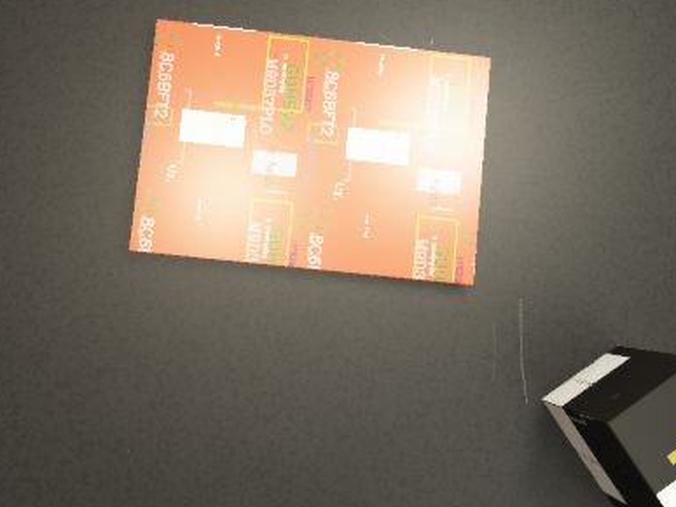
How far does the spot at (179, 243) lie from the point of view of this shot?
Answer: 49.3 cm
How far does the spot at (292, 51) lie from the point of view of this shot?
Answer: 50.9 cm
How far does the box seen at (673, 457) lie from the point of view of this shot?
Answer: 43.6 cm
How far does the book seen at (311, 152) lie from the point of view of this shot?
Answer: 50.7 cm
